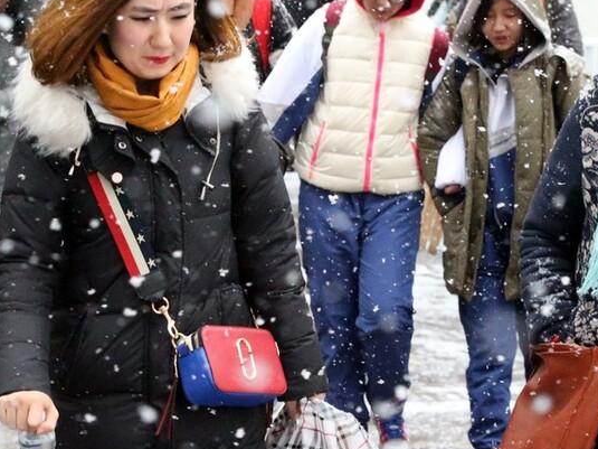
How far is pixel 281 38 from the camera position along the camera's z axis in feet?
25.6

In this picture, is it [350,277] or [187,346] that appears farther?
[350,277]

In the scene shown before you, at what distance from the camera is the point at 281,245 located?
390 centimetres

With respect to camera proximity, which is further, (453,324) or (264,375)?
(453,324)

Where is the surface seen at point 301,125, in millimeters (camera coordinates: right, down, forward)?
(8, -367, 7168)

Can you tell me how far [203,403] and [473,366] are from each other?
11.6 ft

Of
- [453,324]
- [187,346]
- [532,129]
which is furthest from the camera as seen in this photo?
[453,324]

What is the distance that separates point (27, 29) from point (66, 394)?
5.97 meters

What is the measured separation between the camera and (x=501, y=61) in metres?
6.87

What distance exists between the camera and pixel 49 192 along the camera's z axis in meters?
3.75

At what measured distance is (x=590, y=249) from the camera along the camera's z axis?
13.1ft

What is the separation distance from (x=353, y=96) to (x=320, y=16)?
0.36m

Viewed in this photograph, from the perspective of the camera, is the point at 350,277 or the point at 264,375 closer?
the point at 264,375

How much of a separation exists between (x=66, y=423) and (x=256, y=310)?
1.48 feet

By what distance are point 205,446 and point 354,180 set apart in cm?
333

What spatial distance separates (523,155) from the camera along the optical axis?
6755 mm

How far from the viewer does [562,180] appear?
13.5 ft

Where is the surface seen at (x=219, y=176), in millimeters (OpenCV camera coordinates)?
(-158, -96, 3824)

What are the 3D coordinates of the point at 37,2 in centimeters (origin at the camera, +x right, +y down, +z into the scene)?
(-131, -111, 959)

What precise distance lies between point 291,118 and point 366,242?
0.54 m

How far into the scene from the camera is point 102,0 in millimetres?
3671

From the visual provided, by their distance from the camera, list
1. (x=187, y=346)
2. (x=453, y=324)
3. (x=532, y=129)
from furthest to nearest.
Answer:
(x=453, y=324)
(x=532, y=129)
(x=187, y=346)

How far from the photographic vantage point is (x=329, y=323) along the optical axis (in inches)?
281
